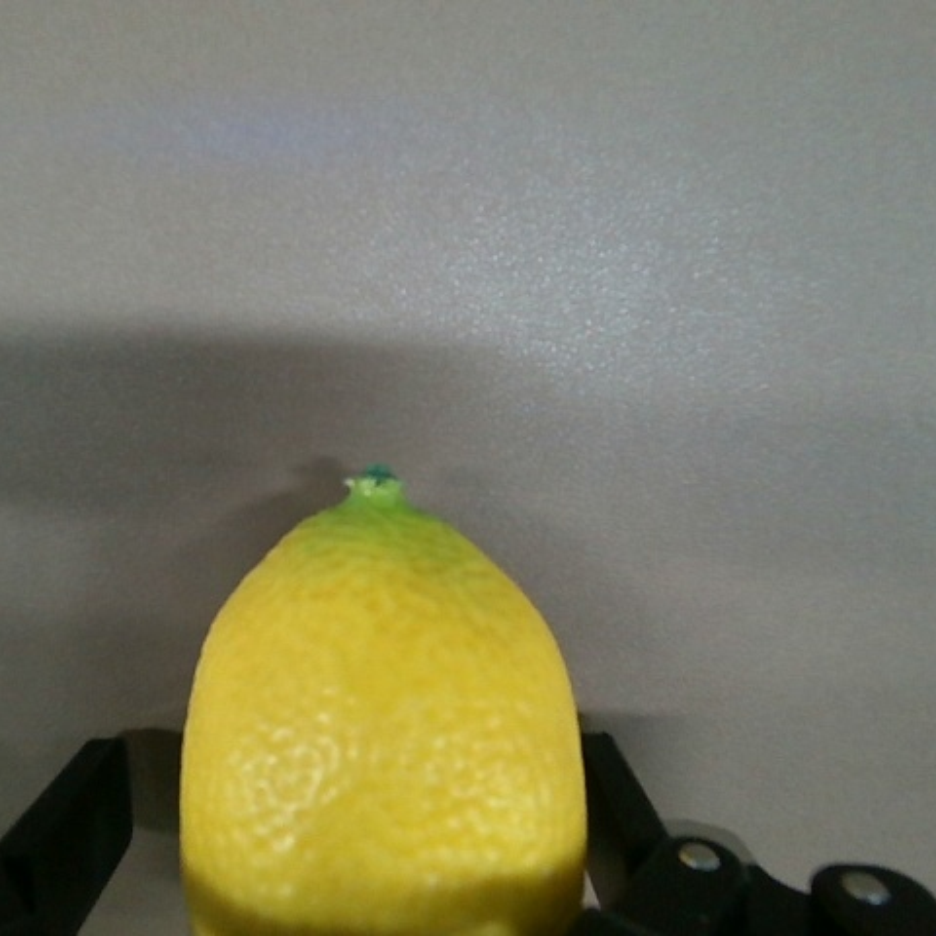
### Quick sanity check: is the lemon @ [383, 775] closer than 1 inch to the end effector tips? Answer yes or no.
no

